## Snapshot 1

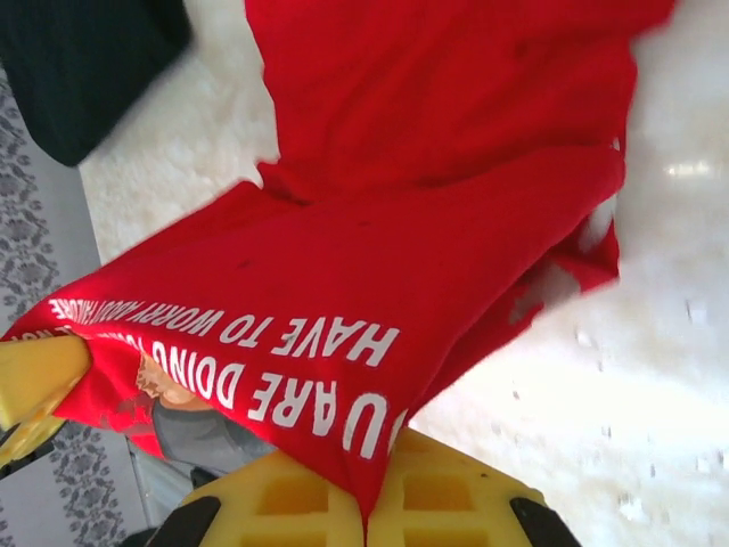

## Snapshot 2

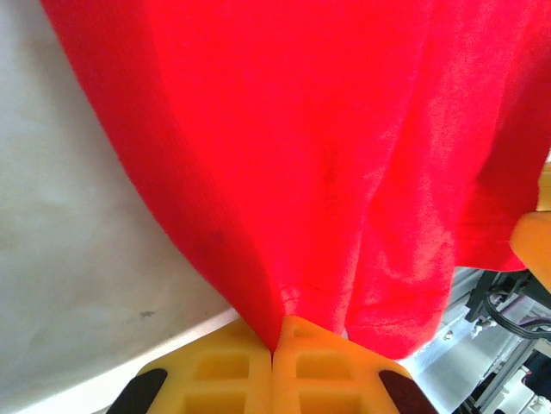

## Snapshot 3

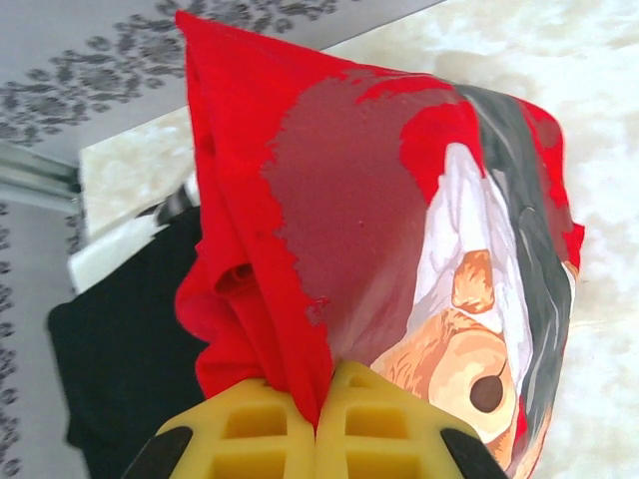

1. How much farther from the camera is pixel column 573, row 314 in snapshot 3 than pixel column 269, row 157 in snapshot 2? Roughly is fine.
165mm.
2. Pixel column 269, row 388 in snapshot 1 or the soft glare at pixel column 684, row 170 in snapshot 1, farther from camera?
The soft glare at pixel column 684, row 170 in snapshot 1.
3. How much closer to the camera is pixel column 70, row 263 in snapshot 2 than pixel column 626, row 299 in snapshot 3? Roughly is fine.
174mm.
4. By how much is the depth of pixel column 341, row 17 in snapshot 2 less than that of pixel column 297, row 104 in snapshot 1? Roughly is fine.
222mm.
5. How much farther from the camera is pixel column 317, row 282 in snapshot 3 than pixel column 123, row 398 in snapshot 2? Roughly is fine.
21mm.
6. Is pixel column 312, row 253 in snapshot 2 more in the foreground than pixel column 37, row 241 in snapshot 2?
No.
